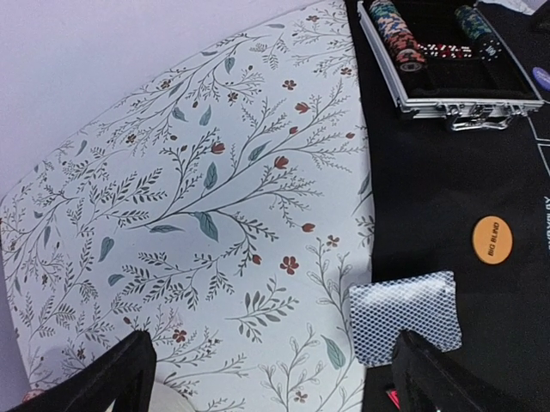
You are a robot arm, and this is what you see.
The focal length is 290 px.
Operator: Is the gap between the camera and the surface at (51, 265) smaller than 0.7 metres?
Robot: Yes.
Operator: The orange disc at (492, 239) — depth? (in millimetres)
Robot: Close to 235 millimetres.
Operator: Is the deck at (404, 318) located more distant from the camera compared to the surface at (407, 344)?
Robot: Yes.
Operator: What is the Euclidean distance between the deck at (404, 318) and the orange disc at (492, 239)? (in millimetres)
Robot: My estimate is 129 millimetres.
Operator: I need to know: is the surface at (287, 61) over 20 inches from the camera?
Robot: No.
